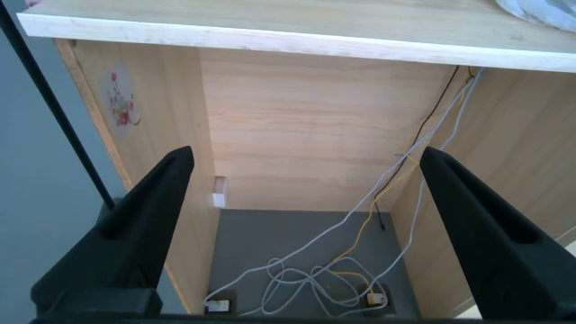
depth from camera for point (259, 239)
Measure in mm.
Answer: About 1199 millimetres from the camera.
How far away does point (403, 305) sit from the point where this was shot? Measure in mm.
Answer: About 1097 millimetres from the camera.
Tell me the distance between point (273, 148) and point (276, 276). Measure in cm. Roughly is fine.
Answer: 46 centimetres
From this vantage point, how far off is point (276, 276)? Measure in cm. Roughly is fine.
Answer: I'd estimate 111 centimetres.
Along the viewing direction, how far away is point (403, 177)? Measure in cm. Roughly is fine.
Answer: Around 116 centimetres.
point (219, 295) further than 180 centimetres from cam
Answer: no
